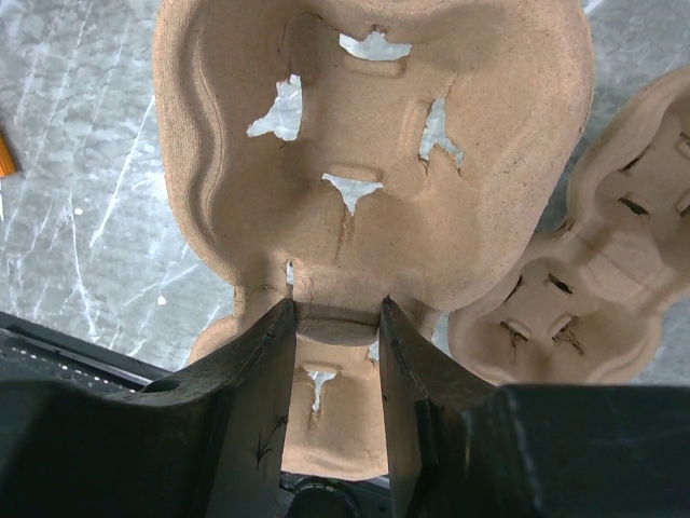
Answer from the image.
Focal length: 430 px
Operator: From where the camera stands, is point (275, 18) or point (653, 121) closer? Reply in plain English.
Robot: The nearer to the camera, of point (275, 18) and point (653, 121), is point (275, 18).
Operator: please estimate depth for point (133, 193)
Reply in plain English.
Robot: The distance from the camera to point (133, 193) comes out to 355 millimeters.
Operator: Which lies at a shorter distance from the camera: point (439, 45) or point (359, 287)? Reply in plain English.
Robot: Of point (439, 45) and point (359, 287), the camera is closer to point (439, 45).
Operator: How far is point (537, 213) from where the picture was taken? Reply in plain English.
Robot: Along the camera's viewing axis, point (537, 213) is 110 millimeters out.
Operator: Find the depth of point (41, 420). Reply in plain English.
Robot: Point (41, 420) sits 32 millimeters from the camera.
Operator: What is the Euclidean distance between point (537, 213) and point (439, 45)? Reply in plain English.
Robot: Straight-line distance, point (537, 213) to point (439, 45): 52 millimeters.
